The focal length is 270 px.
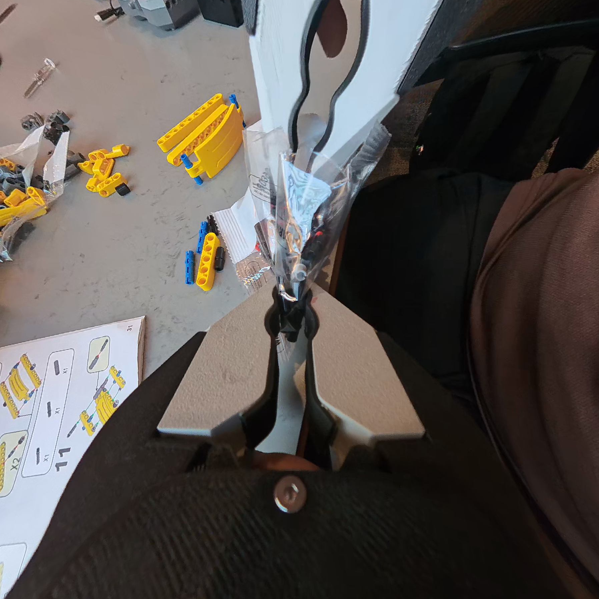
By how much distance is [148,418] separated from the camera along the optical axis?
65 mm

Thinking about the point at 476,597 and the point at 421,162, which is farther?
the point at 421,162

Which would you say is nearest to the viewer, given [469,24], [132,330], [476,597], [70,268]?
[476,597]

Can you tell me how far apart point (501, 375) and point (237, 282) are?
0.188 meters

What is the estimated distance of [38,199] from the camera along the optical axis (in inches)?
8.87

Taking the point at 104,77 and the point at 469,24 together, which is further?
the point at 104,77

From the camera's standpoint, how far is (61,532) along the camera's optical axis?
1.80 inches

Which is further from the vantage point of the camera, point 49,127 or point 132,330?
point 49,127

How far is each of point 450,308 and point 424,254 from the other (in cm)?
5.7

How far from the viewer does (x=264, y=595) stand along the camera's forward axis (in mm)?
38

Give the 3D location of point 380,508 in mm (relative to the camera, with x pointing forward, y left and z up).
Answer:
(47, -14, -38)

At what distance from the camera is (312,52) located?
0.256 m

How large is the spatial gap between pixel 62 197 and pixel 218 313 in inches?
7.77

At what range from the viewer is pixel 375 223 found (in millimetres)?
290

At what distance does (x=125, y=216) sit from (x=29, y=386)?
0.134m

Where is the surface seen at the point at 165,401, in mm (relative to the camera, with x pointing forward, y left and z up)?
(70, 36, -27)

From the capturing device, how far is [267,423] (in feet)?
0.244

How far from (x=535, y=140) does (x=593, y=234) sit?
0.672 meters

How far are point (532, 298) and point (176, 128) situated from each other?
297 millimetres

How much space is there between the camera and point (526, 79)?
54.7 cm

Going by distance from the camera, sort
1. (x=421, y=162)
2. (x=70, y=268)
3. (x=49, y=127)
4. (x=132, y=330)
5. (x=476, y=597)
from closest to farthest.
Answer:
(x=476, y=597), (x=132, y=330), (x=70, y=268), (x=49, y=127), (x=421, y=162)

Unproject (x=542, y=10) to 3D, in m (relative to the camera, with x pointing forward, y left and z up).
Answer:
(0.214, -0.183, 0.218)

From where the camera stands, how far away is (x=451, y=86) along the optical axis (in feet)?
2.072
